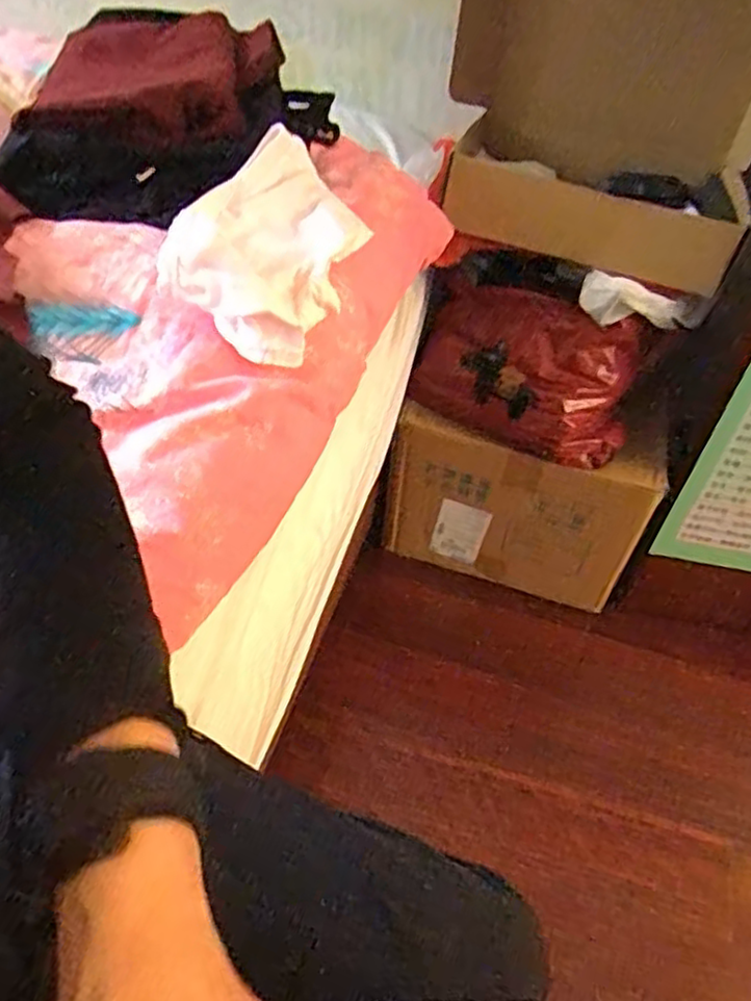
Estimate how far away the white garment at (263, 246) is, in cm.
60.3
